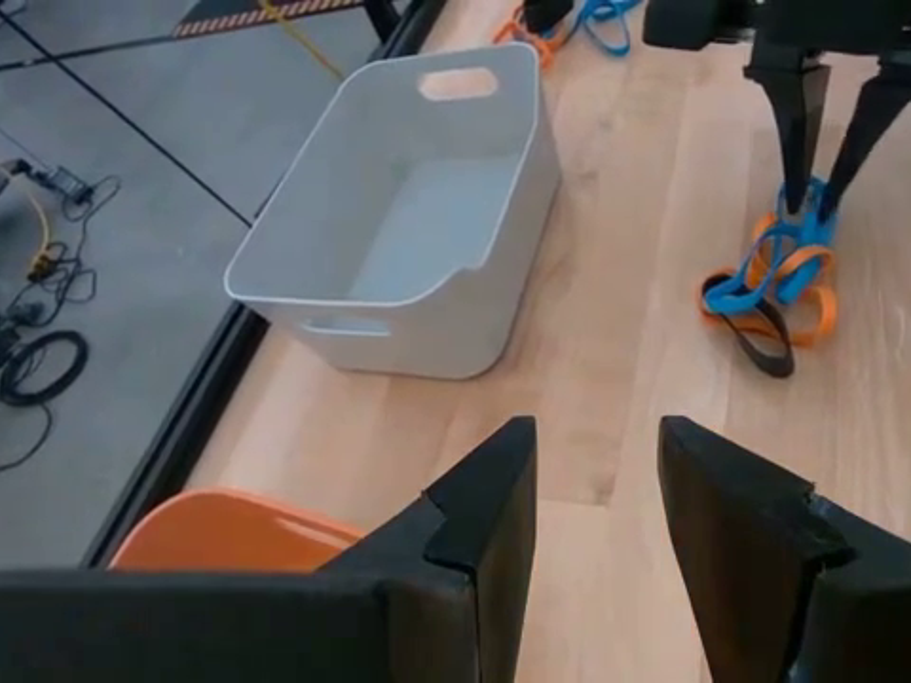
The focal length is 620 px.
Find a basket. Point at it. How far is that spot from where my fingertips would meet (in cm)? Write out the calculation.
Where the fingertips would meet: pixel (601, 455), depth ≈ 11.0 cm
Basket: pixel (380, 264), depth ≈ 41.1 cm
Ahead = object depth - fingertip depth = 41.1 - 11.0 = 30.1 cm
Right of the fingertips ≈ -11.9 cm
Down from the fingertips ≈ -7.5 cm
Total distance = sqrt(ahead^2 + right^2 + down^2) = sqrt(30.1^2 + (-11.9)^2 + (-7.5)^2) = 33.2 cm
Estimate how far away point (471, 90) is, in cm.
41.2
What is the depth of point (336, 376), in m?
0.372
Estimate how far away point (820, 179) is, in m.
0.349
